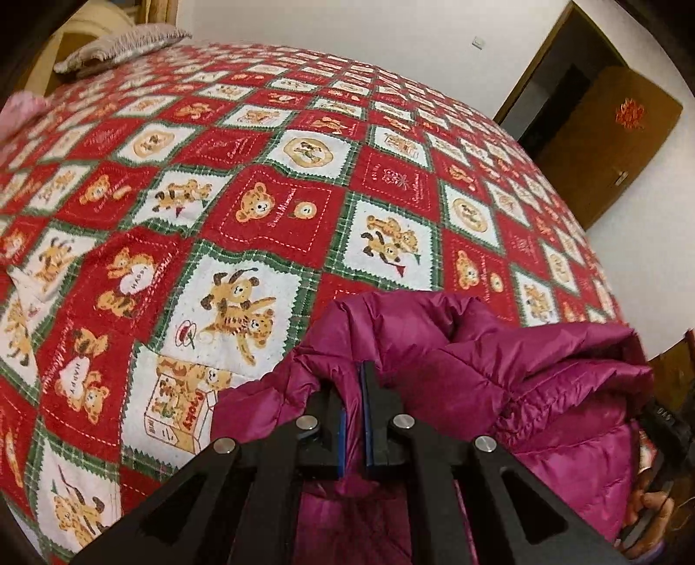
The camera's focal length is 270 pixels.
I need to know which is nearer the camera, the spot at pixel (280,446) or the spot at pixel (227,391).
The spot at pixel (280,446)

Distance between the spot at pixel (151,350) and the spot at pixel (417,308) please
0.147 meters

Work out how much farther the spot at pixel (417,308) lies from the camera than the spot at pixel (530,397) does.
0.042 meters

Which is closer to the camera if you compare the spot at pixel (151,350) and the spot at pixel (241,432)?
The spot at pixel (241,432)

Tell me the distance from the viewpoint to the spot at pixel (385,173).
0.253 meters

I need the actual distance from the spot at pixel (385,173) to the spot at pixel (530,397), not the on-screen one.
0.239 meters

